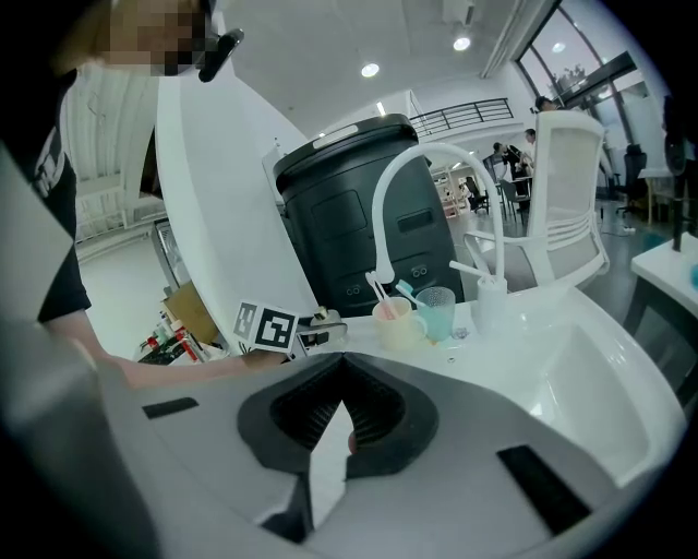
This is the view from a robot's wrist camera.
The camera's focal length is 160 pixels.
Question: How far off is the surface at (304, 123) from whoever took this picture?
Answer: approximately 3737 millimeters

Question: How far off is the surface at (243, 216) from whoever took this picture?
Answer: approximately 362 millimeters

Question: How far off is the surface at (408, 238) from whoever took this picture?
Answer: approximately 489 millimeters

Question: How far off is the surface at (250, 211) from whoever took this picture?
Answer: approximately 382 millimeters

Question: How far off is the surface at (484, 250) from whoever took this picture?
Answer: approximately 557 millimeters

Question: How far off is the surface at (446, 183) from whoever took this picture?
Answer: approximately 4310 millimeters

